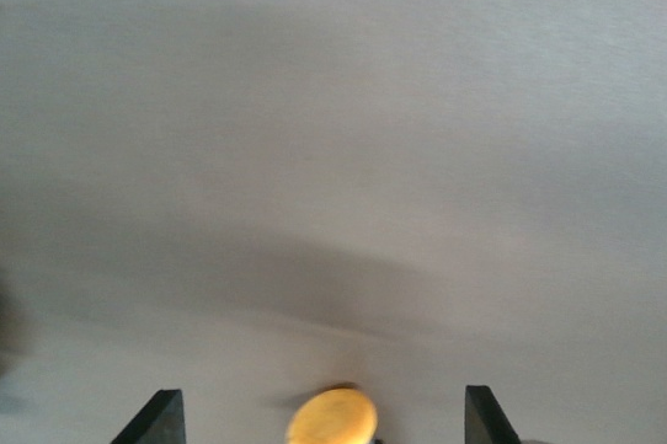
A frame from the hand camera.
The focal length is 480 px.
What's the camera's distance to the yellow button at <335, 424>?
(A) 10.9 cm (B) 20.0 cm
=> (B)
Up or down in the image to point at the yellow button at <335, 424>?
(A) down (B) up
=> (A)
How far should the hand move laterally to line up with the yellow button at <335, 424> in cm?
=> right: 0.1 cm
